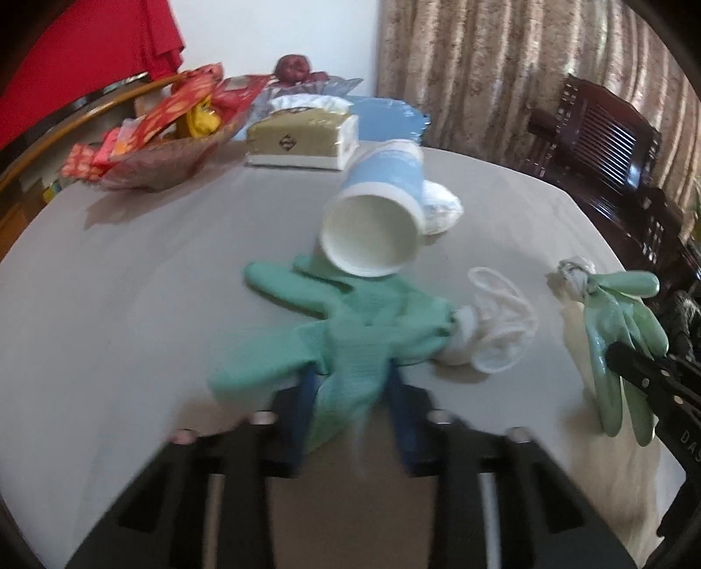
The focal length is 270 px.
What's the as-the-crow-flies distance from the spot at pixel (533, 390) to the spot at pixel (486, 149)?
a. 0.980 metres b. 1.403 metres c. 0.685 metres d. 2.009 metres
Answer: d
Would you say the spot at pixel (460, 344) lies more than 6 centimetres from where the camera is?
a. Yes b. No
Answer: a
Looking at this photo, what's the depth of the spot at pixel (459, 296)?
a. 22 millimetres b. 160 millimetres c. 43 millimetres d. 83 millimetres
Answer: b
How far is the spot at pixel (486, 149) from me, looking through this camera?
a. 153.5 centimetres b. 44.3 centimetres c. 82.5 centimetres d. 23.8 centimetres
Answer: a
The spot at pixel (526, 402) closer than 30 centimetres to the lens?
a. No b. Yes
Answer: b
